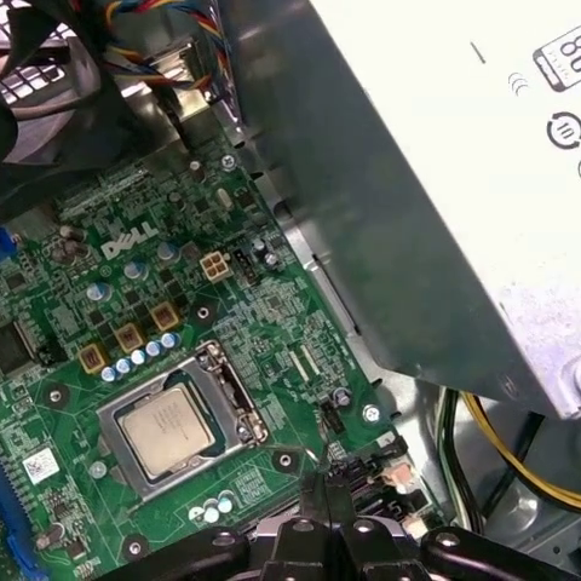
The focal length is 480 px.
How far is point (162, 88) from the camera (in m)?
0.190
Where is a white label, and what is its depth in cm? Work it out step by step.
Pixel: (41, 465)
Endpoints: (27, 473), (55, 459)
Apparent span = √((55 - 27)² + (473 - 459)²) = 31 px
Real span ≈ 1.4 cm
Distance from the camera = focal length · real span / apparent span = 480 · 1.4 / 31 = 21.7 cm
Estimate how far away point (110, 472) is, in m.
0.208
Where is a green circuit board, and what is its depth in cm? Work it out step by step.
Pixel: (269, 320)
Endpoints: (56, 205), (234, 524)
Apparent span = √((234 - 56)² + (524 - 205)²) = 365 px
Real span ≈ 16.4 cm
Distance from the camera = focal length · real span / apparent span = 480 · 16.4 / 365 = 21.6 cm
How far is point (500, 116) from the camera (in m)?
0.080
